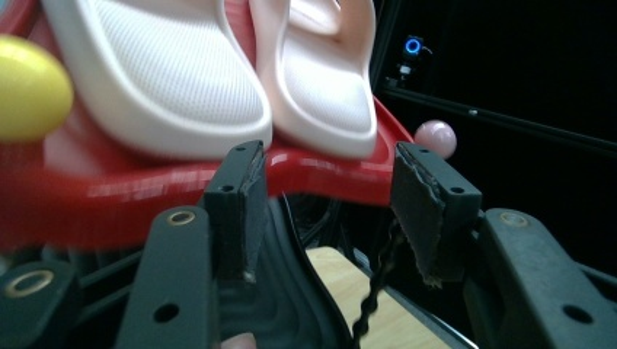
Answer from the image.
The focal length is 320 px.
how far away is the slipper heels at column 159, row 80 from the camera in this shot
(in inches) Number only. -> 5.3
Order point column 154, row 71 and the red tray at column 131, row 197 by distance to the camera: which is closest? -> red tray at column 131, row 197
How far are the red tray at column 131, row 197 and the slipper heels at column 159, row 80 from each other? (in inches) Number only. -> 2.1
